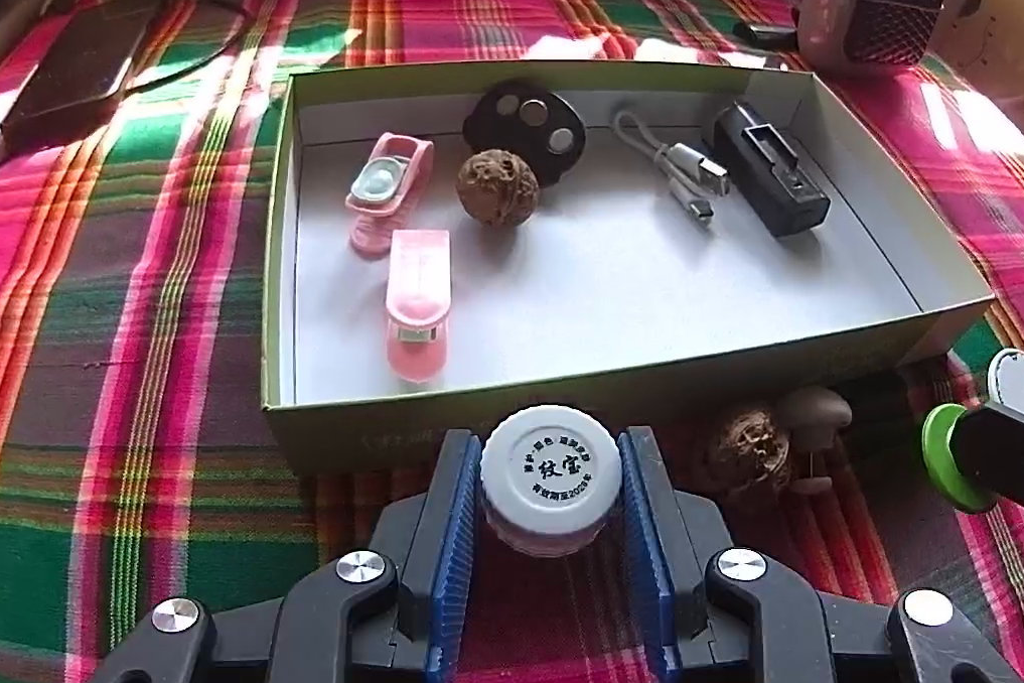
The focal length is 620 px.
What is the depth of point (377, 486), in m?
0.153
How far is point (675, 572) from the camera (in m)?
0.076
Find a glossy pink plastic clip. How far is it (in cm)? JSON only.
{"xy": [420, 256], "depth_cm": 17.5}
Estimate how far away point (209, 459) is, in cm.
14.9
